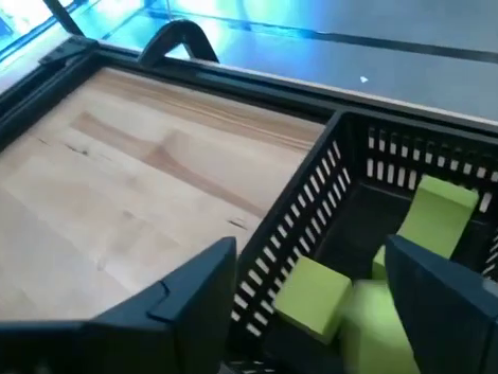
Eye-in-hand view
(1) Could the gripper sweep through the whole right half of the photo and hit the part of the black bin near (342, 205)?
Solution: yes
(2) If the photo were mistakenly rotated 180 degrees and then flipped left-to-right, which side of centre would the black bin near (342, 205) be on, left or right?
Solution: right
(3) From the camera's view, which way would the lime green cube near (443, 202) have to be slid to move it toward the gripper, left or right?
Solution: left
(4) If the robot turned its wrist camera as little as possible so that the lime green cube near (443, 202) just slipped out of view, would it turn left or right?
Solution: left
